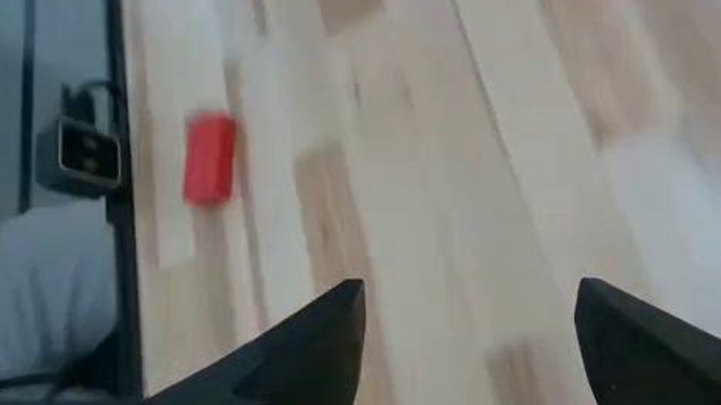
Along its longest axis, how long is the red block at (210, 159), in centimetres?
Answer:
I make the red block at (210, 159) about 6.6 centimetres.
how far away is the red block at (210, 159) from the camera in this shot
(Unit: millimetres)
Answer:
334 millimetres.
